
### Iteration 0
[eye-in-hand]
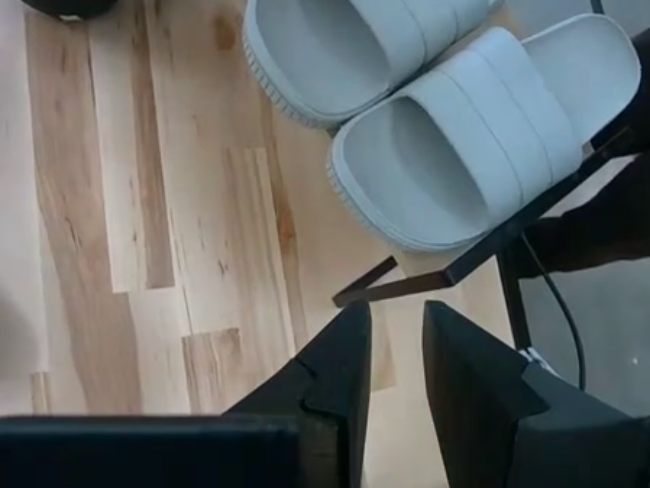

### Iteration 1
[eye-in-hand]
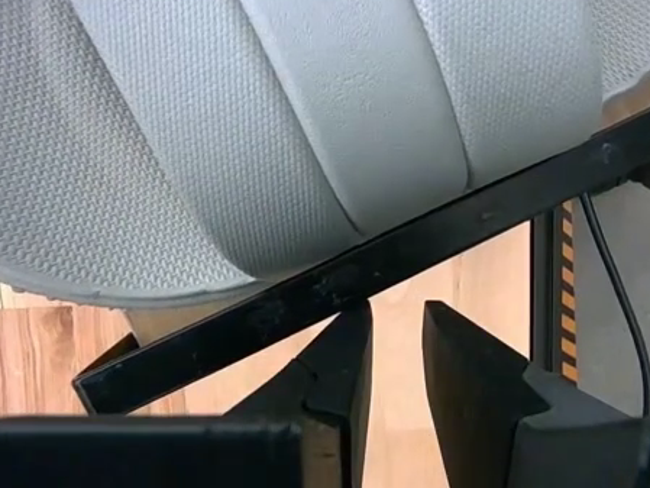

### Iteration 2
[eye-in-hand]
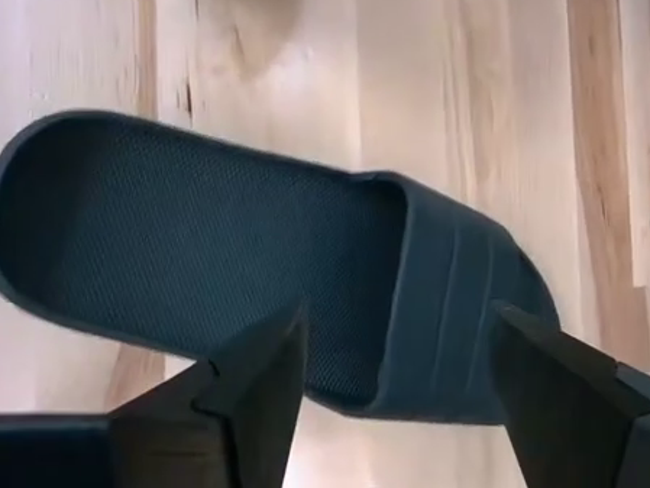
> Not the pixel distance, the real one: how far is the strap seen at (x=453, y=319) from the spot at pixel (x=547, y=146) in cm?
14.2 centimeters
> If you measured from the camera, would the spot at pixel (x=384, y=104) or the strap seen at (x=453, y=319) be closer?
the strap seen at (x=453, y=319)
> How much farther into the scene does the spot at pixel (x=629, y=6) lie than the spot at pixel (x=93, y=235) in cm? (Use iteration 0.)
172.1 centimeters
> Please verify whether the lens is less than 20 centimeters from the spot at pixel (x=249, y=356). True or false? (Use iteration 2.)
true
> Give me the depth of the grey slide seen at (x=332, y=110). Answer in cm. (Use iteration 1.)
7.0 centimeters
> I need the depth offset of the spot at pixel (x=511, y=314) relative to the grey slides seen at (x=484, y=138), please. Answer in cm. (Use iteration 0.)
22.8 centimeters
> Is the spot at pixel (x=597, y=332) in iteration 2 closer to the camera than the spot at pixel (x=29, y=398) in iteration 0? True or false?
true
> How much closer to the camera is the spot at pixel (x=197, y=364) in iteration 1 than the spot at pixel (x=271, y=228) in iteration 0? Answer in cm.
31.6 centimeters
